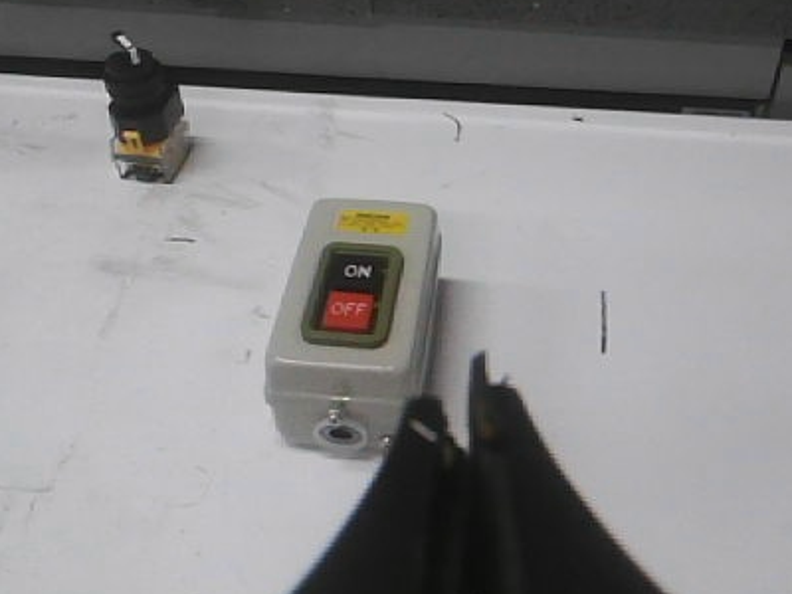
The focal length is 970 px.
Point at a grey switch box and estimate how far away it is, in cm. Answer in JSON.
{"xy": [355, 345], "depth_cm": 35.9}
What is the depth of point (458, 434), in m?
0.10
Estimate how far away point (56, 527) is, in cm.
36.0
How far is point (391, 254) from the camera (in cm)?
39.4
